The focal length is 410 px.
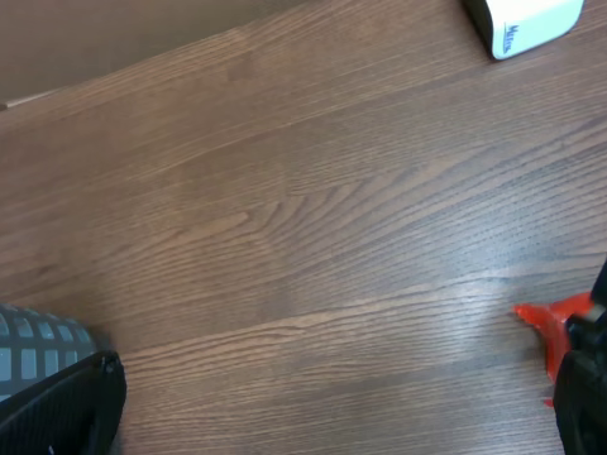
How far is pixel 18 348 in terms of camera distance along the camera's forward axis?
33.4 centimetres

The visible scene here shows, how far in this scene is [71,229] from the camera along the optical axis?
0.52m

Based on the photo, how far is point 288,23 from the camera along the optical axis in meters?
0.52

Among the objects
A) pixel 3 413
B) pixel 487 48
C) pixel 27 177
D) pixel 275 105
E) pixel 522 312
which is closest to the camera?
pixel 3 413

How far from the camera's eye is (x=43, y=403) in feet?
0.25

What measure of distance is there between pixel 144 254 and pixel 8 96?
1.345ft

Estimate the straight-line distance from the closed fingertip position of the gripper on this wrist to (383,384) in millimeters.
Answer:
301

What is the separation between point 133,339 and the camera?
1.497ft

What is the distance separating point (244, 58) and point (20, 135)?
1.112 feet

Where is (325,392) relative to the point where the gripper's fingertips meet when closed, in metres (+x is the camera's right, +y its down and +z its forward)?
(0.015, 0.120, 0.286)

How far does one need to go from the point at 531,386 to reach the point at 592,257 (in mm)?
126

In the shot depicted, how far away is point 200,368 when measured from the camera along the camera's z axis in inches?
16.69

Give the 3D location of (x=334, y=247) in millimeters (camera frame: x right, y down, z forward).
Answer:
(32, 20, 417)

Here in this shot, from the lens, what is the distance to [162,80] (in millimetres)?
550

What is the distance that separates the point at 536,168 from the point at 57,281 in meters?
0.55

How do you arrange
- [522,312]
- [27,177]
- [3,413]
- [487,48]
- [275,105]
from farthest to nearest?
[27,177], [275,105], [487,48], [522,312], [3,413]

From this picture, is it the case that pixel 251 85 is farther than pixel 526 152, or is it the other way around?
pixel 251 85

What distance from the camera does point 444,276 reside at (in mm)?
377

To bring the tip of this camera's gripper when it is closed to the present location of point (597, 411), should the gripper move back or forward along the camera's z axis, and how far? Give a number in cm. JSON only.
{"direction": "back", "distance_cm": 2.6}

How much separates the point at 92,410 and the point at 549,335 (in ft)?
1.14

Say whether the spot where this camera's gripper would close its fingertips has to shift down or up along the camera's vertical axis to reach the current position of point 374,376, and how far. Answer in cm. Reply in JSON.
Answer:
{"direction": "down", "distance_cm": 10.2}

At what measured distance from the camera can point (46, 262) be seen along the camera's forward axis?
1.711 feet

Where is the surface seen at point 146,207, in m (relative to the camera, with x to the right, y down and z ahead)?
(-0.185, -0.023, 0.500)

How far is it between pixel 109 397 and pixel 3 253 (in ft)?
1.85

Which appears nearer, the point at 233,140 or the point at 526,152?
the point at 526,152

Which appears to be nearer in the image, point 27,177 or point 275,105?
point 275,105

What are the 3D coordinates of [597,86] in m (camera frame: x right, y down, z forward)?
(0.291, -0.140, 0.382)
